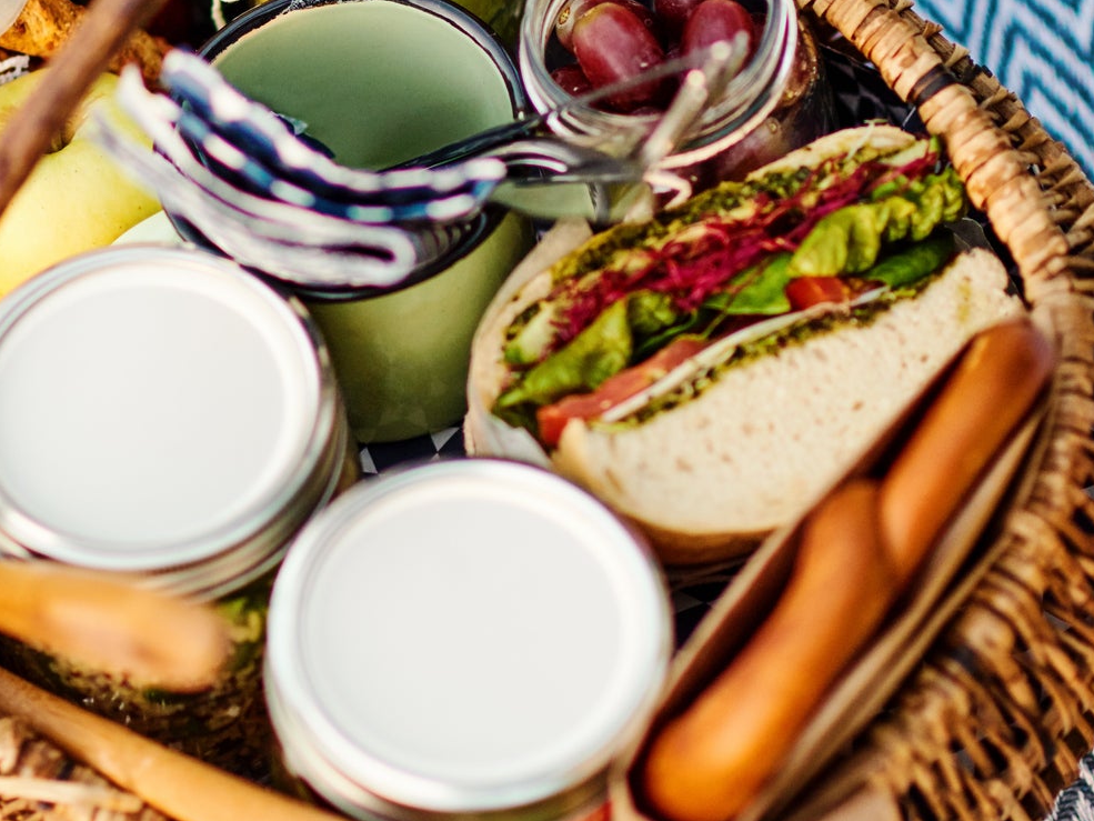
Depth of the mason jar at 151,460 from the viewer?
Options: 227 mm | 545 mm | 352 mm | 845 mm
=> 545 mm
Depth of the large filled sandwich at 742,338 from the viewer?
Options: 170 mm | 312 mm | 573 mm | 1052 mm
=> 573 mm
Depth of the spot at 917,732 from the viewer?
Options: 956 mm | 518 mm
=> 518 mm
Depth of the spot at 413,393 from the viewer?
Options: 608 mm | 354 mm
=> 608 mm
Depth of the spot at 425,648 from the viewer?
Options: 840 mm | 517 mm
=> 517 mm
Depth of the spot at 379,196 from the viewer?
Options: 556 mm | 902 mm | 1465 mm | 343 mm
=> 556 mm
